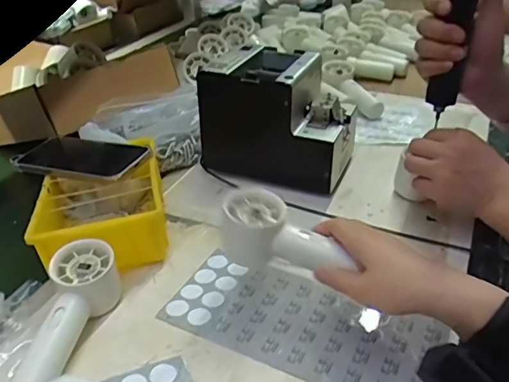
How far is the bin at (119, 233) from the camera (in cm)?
56.9
